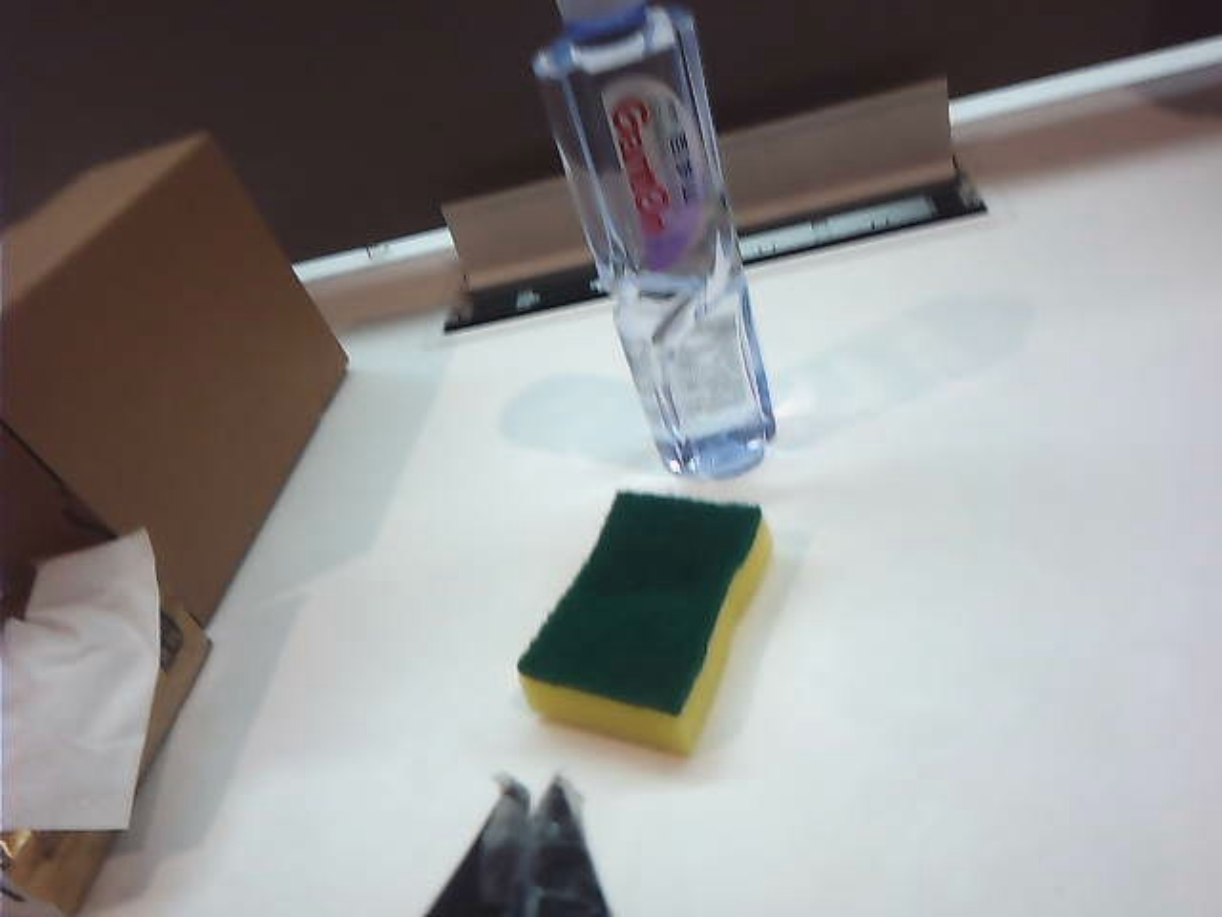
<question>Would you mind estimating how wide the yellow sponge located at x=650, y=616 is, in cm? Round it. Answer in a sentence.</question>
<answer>I'd put it at 7 cm.</answer>
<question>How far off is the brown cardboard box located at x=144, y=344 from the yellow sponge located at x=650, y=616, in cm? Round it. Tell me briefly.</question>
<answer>About 29 cm, straight-line.</answer>
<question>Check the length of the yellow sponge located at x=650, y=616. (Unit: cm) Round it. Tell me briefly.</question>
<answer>10 cm, roughly.</answer>
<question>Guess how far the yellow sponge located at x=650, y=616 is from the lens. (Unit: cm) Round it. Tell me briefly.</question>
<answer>Roughly 34 cm.</answer>
